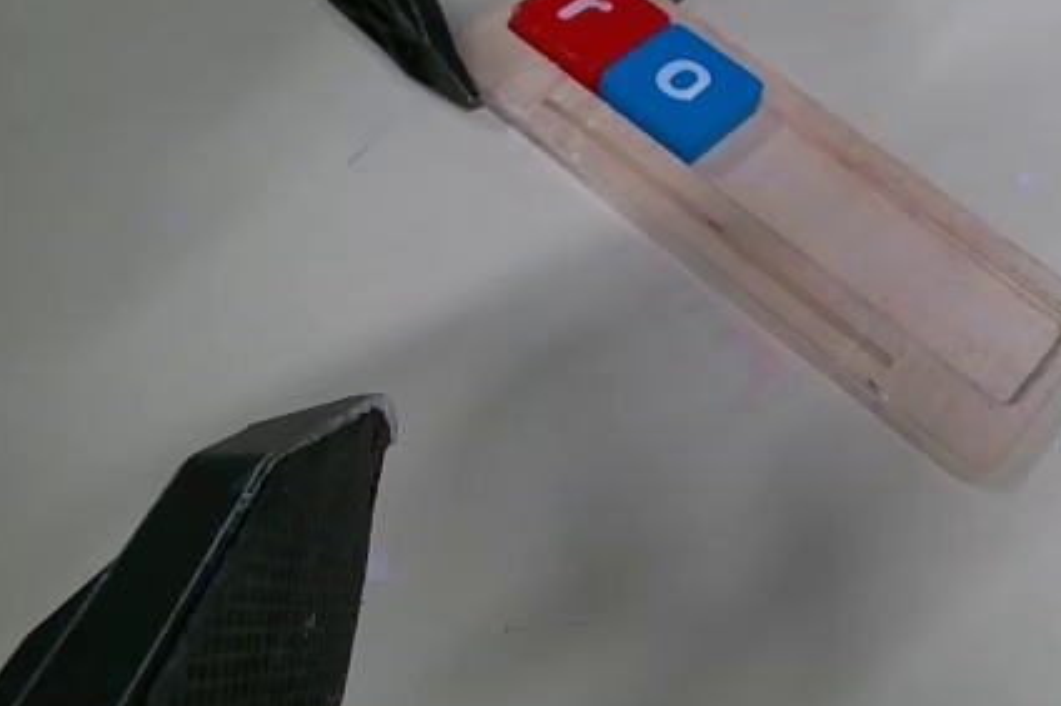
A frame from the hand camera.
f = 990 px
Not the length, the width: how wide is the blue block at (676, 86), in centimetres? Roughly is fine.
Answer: 3 centimetres
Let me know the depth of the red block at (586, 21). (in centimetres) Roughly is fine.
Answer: 26 centimetres
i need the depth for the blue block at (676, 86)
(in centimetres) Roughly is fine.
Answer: 25 centimetres
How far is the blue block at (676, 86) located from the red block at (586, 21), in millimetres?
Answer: 31 millimetres
